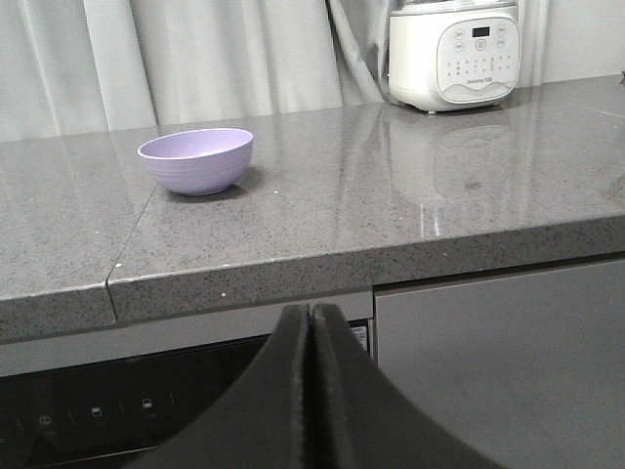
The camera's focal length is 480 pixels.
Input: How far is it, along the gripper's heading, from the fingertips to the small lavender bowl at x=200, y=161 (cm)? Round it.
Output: 41cm
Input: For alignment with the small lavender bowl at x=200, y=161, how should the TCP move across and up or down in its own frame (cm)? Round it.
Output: Left by 12cm; down by 6cm
